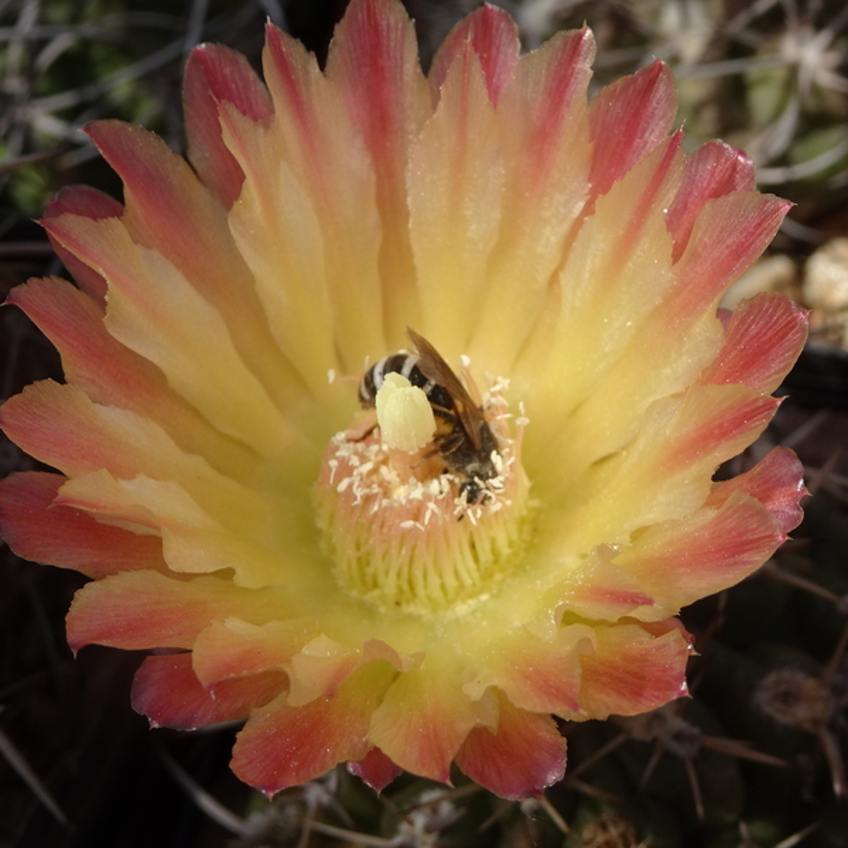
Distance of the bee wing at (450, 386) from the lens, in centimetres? 9.3 centimetres
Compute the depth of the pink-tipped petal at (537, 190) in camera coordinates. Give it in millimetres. 95 millimetres
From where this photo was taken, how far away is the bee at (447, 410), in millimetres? 95 millimetres
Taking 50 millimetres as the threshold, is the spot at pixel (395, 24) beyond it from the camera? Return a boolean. true
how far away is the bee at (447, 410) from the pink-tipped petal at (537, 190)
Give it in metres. 0.014 metres
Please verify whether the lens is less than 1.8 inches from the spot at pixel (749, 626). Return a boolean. false
